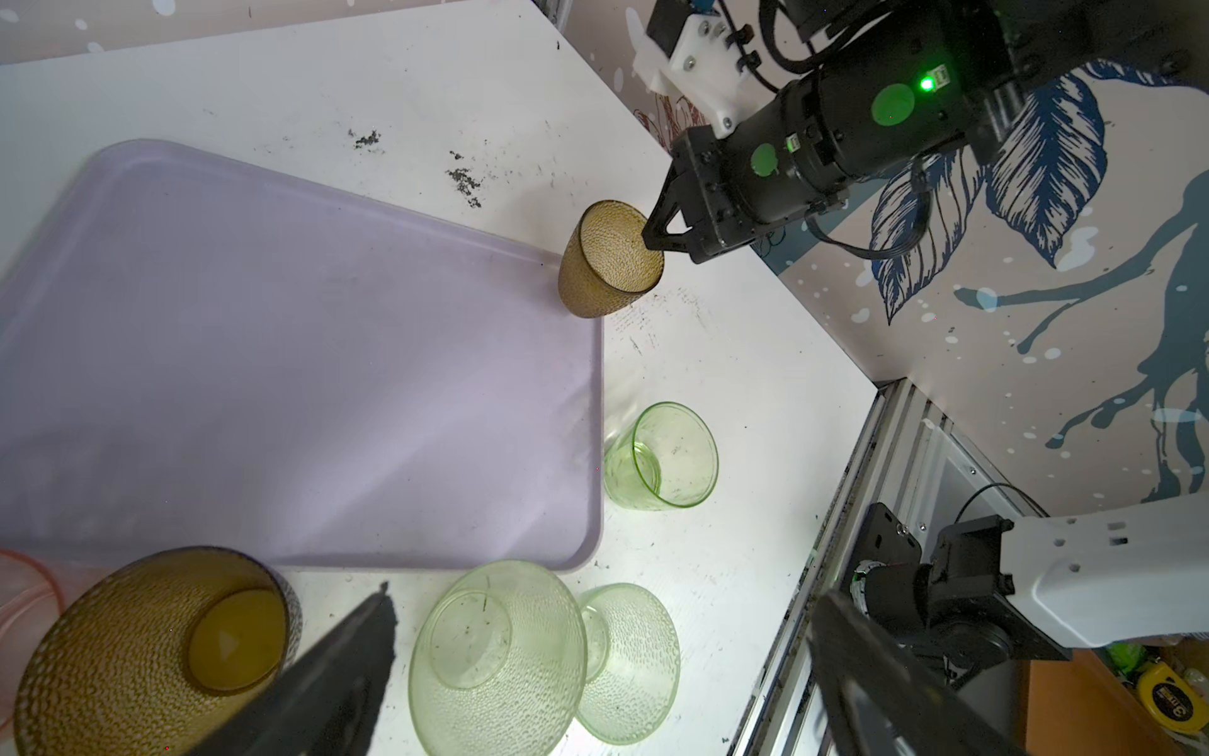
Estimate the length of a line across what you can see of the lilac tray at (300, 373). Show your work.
Physical size ≈ 28.1 cm
Edge pixels: (297, 565), (305, 181)
Size in pixels = √((305 - 297)² + (565 - 181)²) = 384 px
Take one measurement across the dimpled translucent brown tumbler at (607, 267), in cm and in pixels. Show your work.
Physical size ≈ 7.0 cm
Edge pixels: (582, 216), (626, 304)
Size in pixels = √((626 - 582)² + (304 - 216)²) = 98 px
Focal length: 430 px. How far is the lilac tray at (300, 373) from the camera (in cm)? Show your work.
Depth = focal length × physical size / size in pixels = 430 × 28.1 / 384 = 31.5 cm
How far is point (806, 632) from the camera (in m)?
0.387
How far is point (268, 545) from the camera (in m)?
0.258
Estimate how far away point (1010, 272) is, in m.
0.457
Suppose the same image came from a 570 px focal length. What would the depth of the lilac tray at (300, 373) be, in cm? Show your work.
Depth = focal length × physical size / size in pixels = 570 × 28.1 / 384 = 41.7 cm
